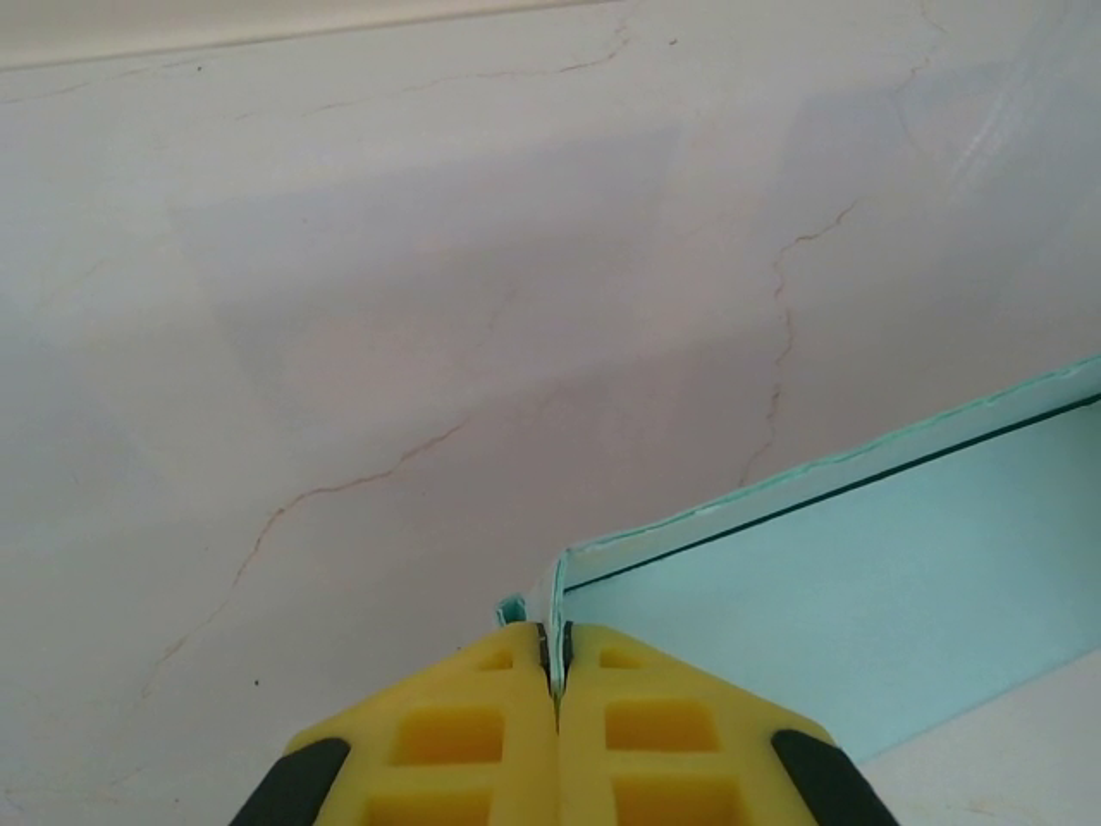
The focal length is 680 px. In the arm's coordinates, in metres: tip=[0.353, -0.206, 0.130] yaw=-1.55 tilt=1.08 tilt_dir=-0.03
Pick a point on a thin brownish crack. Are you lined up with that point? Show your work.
Thin brownish crack: pixel (804, 240)
Spot straight below the gripper: (522, 781)
Offset right in the picture: about 0.126 m
Offset up in the picture: about 0.226 m
Picture right, in the arm's axes = (cos(yaw), sin(yaw)) = (cos(-1.55), sin(-1.55)) = (0.021, -1.000)
Picture up, in the arm's axes = (-sin(yaw), cos(yaw)) = (1.000, 0.021)
Move = offset right * picture right + offset up * picture up = 0.126 * (0.021, -1.000) + 0.226 * (1.000, 0.021) = (0.229, -0.121) m
Target = tip + move = (0.353, -0.206) + (0.229, -0.121) = (0.582, -0.327) m
Distance to move = sqrt(0.229^2 + (-0.121)^2) = 0.259 m
Lined up (within 0.02 m)? 0.259 >= 0.02, so no
